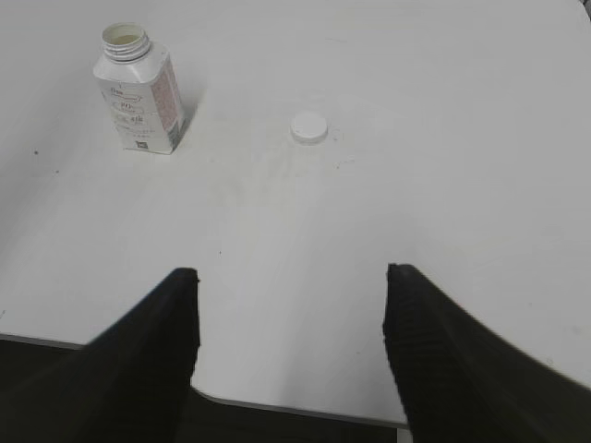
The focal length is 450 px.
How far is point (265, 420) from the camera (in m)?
0.380
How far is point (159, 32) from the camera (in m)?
0.586
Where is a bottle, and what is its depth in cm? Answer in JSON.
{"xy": [134, 74], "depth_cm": 38.9}
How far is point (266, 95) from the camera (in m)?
0.514
